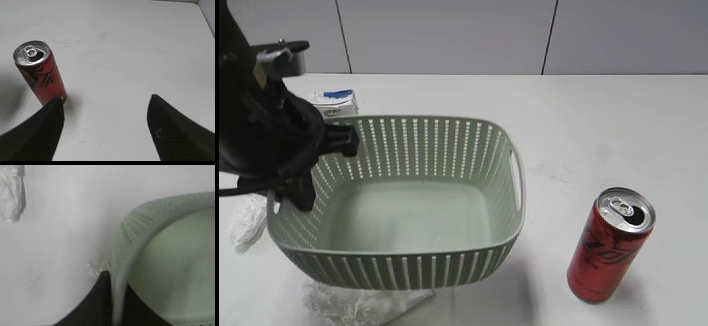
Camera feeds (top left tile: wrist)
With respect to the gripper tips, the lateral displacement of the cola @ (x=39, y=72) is 0.093 meters to the left.
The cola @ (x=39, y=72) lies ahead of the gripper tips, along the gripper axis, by 0.120 meters.
